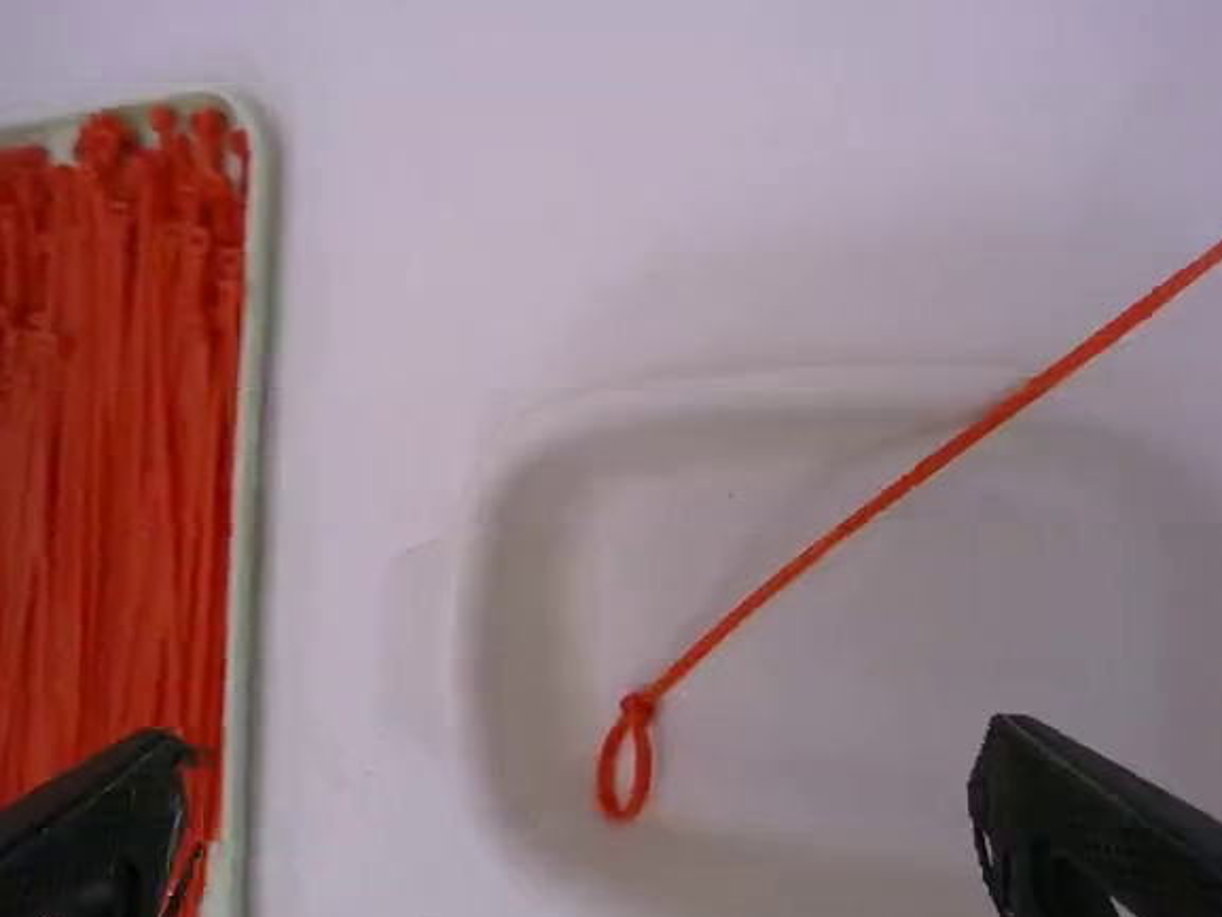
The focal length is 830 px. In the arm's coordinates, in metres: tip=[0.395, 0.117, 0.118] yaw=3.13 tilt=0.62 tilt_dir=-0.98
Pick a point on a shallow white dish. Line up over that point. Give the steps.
Shallow white dish: pixel (1038, 581)
Going straight down, the gripper lands at: (787, 612)
Error right in the picture ≈ 0.063 m
Error up in the picture ≈ 0.011 m
Picture right, in the arm's axes = (cos(yaw), sin(yaw)) = (cos(3.13), sin(3.13)) = (-1.000, 0.012)
Picture up, in the arm's axes = (-sin(yaw), cos(yaw)) = (-0.012, -1.000)
Move = error right * picture right + error up * picture up = 0.063 * (-1.000, 0.012) + 0.011 * (-0.012, -1.000) = (-0.063, -0.010) m
New position = tip + move = (0.395, 0.117) + (-0.063, -0.010) = (0.332, 0.107) m
Length of the move = sqrt((-0.063)^2 + (-0.010)^2) = 0.064 m
Lined up before moving (within 0.02 m)? 0.064 >= 0.02, so no
